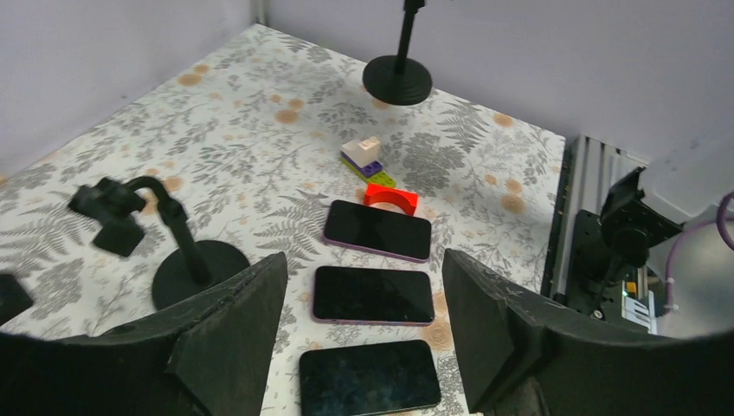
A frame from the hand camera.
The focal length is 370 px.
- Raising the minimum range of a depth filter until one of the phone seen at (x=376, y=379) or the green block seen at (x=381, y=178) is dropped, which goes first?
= the phone
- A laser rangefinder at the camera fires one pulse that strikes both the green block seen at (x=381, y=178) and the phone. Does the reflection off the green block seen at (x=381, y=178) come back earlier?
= no
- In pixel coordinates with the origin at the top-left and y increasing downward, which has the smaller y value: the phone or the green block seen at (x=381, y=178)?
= the green block
